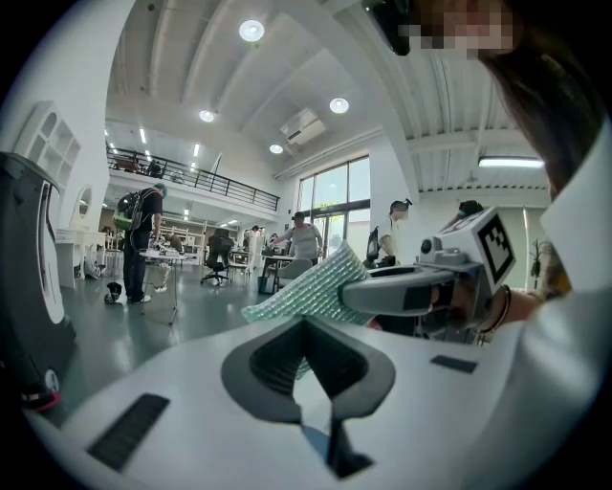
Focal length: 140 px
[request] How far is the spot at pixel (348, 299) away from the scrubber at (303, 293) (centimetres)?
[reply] 4.2 cm or so.
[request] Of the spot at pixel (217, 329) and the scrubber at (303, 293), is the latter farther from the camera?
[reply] no
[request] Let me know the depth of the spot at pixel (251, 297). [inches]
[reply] Close to 89.4 in.
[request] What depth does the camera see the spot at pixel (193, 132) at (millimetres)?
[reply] About 3680 mm from the camera.
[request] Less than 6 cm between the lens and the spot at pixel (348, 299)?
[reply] no
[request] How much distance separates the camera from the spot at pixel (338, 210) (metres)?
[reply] Maybe 4.737 m.
